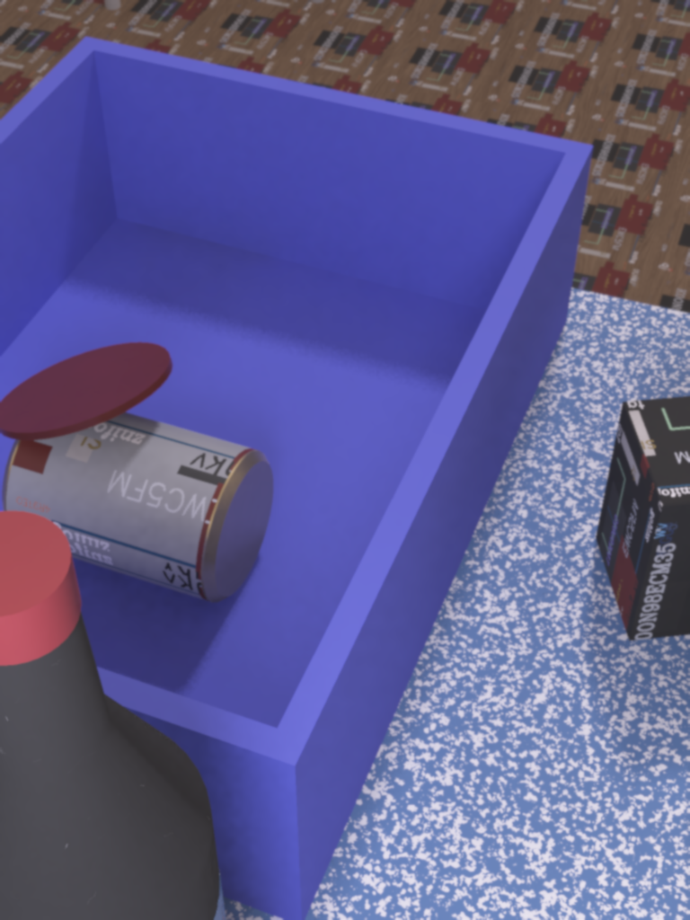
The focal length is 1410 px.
Input: Determine the physical width of the can at pixel (149, 501). Reply in plain English.
Output: Best guess: 7 cm.
Input: the depth at the coaster at pixel (84, 391)? Reply in plain English.
Output: Maybe 65 cm.
Input: Please report the distance between the lens and the can at pixel (149, 501). Reply in plain English.
Output: 63 cm, roughly.
Input: How long is the can at pixel (149, 501) in actual size? Reply in plain English.
Output: Around 13 cm long.
